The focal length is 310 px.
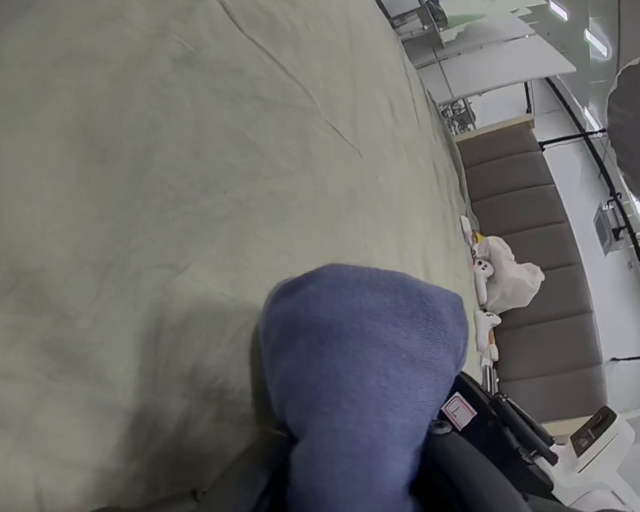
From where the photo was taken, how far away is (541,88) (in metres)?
5.911

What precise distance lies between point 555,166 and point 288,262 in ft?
25.219

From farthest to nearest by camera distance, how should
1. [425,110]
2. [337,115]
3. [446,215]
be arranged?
[425,110] > [446,215] > [337,115]

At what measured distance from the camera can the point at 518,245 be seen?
861mm

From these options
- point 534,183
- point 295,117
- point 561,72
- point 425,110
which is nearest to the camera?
point 295,117

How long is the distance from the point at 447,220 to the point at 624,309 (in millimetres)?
6588

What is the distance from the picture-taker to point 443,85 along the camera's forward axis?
2520 millimetres

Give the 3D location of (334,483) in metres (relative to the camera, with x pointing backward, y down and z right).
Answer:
(-0.058, 0.052, 0.001)

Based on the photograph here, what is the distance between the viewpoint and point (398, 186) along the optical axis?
0.279m

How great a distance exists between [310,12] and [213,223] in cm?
21.6

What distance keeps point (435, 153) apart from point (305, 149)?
521 millimetres

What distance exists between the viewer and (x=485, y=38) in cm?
252.3

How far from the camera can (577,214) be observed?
15.978ft

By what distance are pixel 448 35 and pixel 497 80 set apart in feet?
3.741

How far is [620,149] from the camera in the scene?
0.861m

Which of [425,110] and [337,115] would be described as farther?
[425,110]

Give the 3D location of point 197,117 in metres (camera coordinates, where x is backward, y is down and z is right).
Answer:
(-0.094, -0.047, -0.043)

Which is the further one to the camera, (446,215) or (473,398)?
(446,215)

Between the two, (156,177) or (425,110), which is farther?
(425,110)

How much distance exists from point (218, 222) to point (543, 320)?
978 millimetres

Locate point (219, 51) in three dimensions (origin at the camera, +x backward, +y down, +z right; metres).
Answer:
(-0.105, -0.084, -0.044)

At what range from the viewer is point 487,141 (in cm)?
105.5

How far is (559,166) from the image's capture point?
526.9 cm
